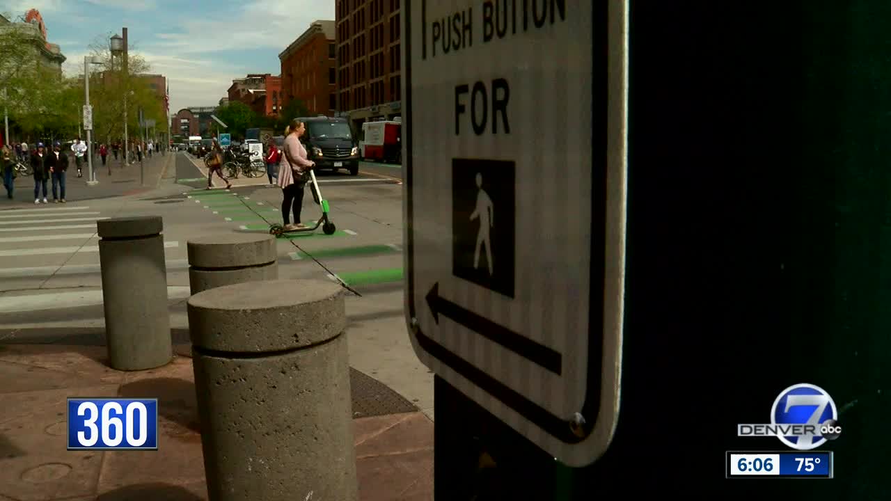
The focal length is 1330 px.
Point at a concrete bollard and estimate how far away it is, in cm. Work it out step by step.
Position in the image: (273, 390)
Opposite edges: (259, 282), (288, 499)
Size in the image = sqrt((288 - 259)**2 + (499 - 282)**2) = 219 px
True size ~ 64.0 cm
Depth = focal length * true size / size in the image = 1330 * 64.0 / 219 = 388.7 cm
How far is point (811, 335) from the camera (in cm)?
286.4
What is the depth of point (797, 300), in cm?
286.3
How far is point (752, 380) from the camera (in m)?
2.880
